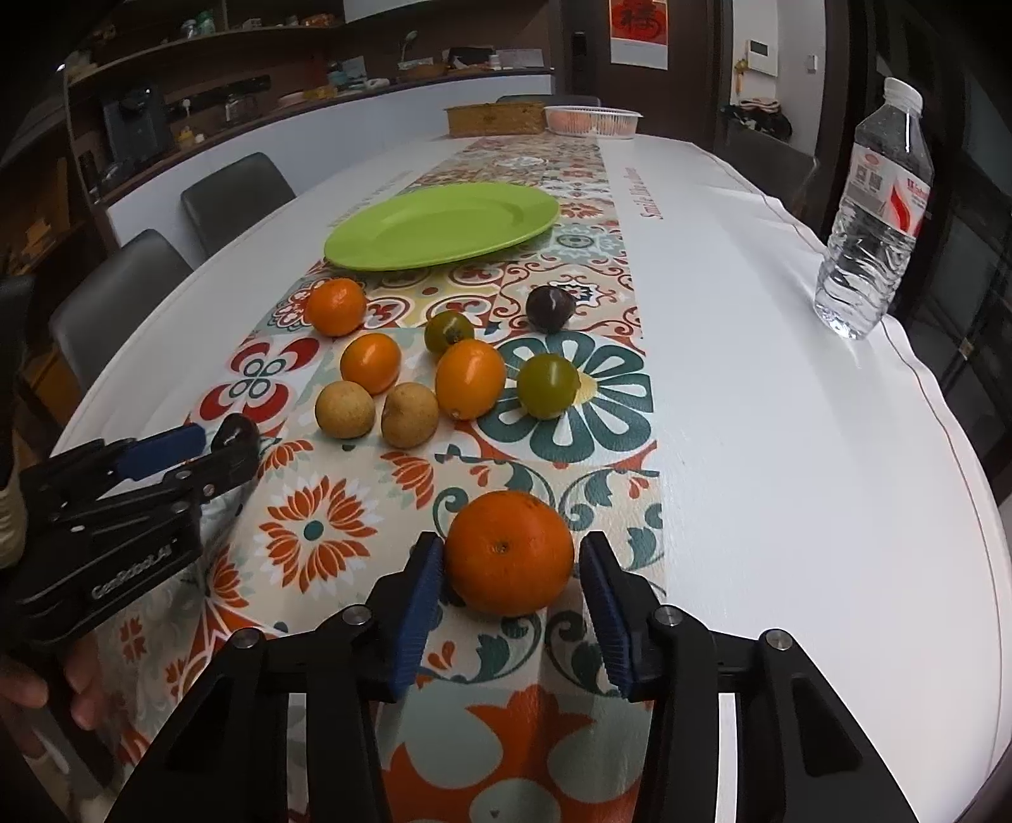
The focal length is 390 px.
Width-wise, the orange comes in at 4 centimetres.
